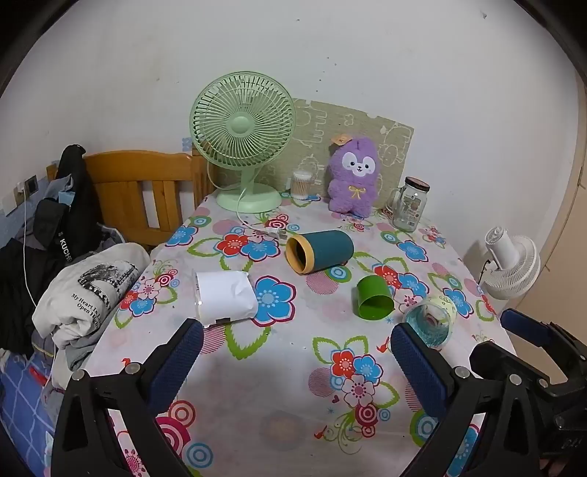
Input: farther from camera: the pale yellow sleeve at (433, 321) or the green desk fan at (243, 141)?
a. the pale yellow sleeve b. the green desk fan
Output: b.
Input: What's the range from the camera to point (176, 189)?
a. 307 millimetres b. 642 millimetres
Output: b.
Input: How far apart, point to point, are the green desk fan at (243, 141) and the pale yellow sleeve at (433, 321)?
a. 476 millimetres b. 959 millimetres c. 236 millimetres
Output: a.
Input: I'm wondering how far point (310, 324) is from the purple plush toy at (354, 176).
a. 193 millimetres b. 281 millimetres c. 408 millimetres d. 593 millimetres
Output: c.
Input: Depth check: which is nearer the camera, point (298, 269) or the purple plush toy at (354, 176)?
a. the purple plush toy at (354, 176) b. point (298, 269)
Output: b.
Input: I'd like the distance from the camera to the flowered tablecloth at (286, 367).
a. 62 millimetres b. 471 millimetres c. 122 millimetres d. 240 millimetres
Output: d.
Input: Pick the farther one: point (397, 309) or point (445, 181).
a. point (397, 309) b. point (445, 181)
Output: b.
